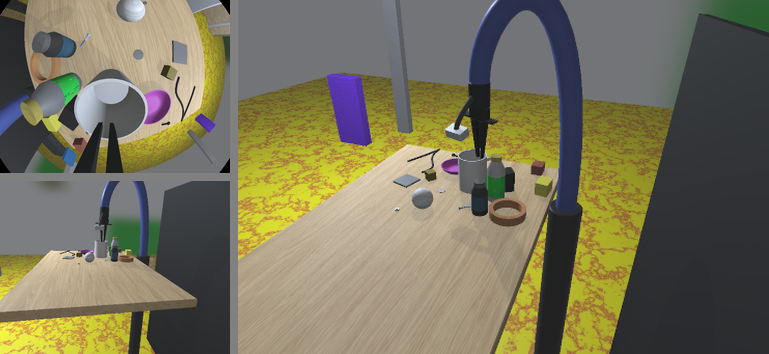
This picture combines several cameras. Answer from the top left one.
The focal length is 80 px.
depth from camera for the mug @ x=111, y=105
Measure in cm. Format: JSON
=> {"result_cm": 18.9}
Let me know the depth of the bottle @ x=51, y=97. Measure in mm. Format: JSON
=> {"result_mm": 81}
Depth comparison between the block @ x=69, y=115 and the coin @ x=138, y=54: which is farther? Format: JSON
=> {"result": "coin"}
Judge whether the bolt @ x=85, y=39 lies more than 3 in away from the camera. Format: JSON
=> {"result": true}
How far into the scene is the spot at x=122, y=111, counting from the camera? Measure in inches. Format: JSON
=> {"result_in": 6.0}
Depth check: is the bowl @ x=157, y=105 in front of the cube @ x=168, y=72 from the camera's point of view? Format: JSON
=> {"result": false}
